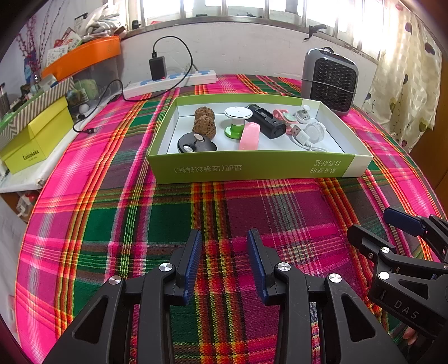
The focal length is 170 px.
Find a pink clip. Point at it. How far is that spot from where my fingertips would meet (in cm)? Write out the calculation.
Where the fingertips would meet: at (223, 235), depth ~ 13.1 cm
Pink clip: at (251, 133), depth ~ 17.3 cm
Ahead = object depth - fingertip depth = 17.3 - 13.1 = 4.2 cm
Right of the fingertips ~ 2.9 cm
Down from the fingertips ~ -9.5 cm
Total distance = sqrt(ahead**2 + right**2 + down**2) = sqrt(4.2**2 + 2.9**2 + (-9.5)**2) = 10.8 cm
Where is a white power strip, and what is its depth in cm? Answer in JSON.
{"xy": [201, 77], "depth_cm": 36.7}
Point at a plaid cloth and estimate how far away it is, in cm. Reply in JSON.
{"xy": [103, 219], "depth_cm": 13.5}
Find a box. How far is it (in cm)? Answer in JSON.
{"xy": [280, 158], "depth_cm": 14.1}
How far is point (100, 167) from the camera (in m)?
0.183
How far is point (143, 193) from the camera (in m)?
0.155
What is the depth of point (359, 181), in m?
0.165
